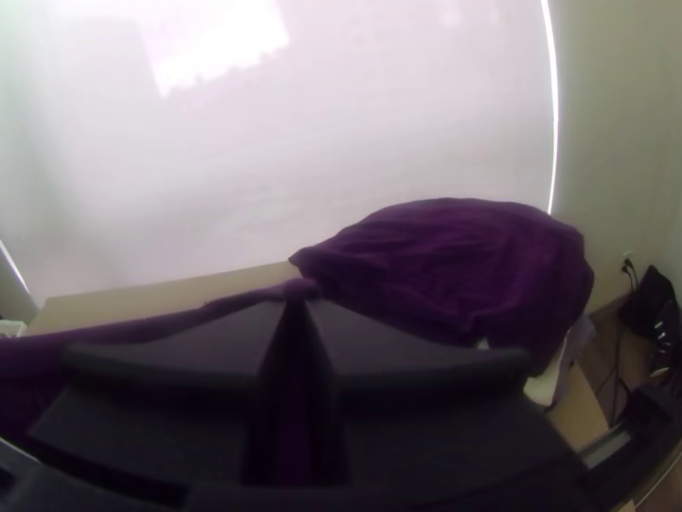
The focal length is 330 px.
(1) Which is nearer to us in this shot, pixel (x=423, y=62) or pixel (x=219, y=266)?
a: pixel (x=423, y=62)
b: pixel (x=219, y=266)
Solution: a
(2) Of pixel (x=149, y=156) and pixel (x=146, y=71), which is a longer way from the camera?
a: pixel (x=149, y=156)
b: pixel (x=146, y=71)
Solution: a
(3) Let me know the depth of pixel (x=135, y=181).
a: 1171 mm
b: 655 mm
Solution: b
